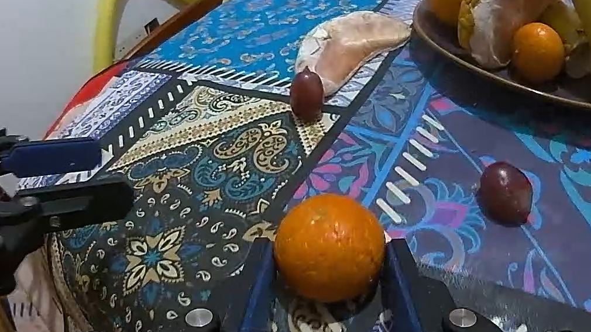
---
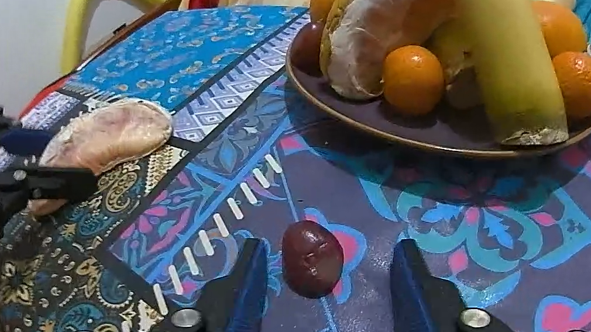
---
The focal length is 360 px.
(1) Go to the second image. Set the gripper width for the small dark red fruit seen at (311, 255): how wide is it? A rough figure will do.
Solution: 21 millimeters
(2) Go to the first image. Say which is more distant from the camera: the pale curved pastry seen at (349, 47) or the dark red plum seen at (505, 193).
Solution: the pale curved pastry
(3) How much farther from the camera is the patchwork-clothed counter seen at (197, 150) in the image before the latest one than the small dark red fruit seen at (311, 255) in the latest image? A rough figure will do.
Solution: 77 millimeters
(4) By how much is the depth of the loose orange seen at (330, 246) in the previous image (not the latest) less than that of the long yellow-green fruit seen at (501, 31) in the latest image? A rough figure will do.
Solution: 24 millimeters
